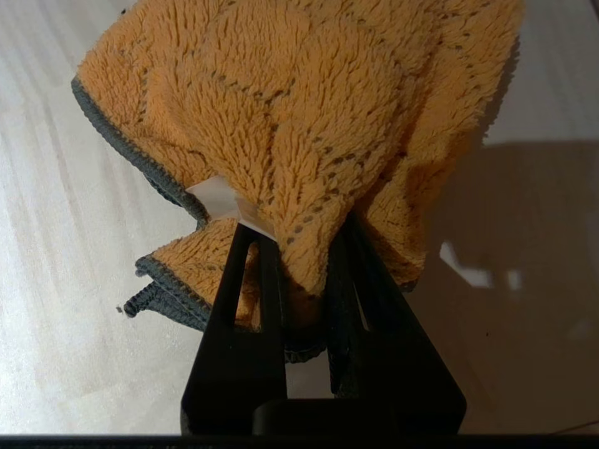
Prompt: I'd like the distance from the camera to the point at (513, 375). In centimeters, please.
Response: 17.6 cm

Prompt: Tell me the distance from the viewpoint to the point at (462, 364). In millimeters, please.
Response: 178 mm

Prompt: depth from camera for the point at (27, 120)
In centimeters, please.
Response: 19.6 cm

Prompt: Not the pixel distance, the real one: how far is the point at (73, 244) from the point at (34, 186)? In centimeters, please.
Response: 3.7 cm

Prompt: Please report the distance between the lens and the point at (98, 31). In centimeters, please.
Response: 19.2 cm

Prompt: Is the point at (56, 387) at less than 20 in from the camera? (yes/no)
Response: yes

